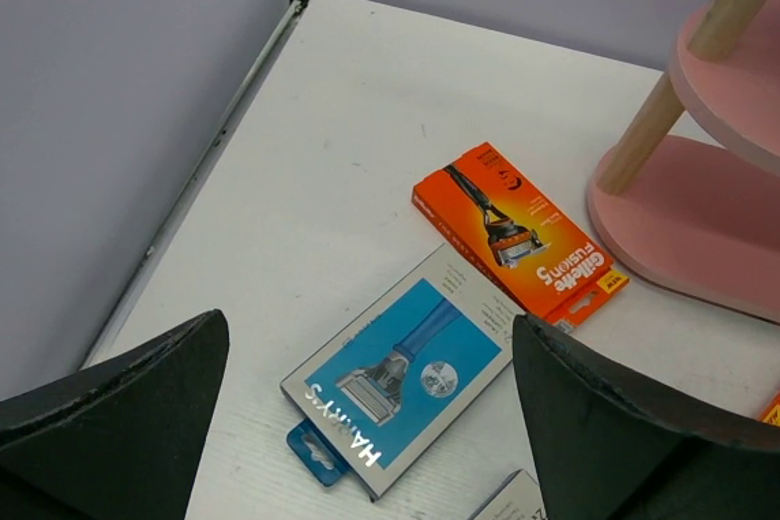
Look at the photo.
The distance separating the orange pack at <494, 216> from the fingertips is 0.375 m.
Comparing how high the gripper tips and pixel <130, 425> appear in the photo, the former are higher.
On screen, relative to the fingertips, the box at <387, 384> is lower.
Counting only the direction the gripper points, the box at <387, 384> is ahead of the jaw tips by 0.107 m.
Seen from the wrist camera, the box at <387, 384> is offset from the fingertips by 0.002 m to the right.
